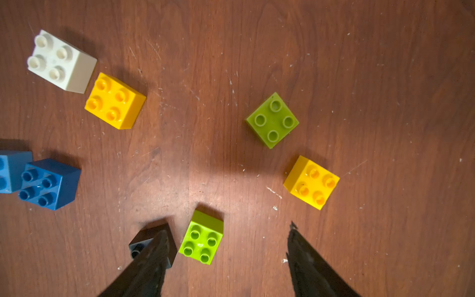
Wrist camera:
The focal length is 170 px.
Q1. How far is the olive green brick at (272, 120) from my fingertips?
A1. 88mm.

Q2. How far must I translate sideways so my jaws align with the lime green brick at (201, 237)?
A2. Left: 28mm.

Q3. Tell me the along-axis distance from the gripper's tips to the lime green brick at (201, 237).
A3. 36mm.

